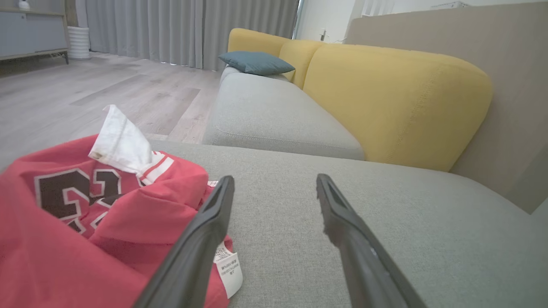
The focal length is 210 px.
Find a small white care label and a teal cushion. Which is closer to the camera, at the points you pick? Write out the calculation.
Small white care label: pixel (225, 260), depth ~ 20.3 cm
Teal cushion: pixel (257, 63), depth ~ 160.7 cm
Compare the depths: 20.3 < 160.7
Closer: small white care label
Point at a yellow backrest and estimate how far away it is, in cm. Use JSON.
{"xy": [406, 97], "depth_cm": 65.4}
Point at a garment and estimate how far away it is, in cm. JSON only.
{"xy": [67, 268], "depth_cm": 13.8}
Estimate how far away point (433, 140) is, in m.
0.676
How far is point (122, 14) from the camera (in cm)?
290.1
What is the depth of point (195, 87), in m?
2.301
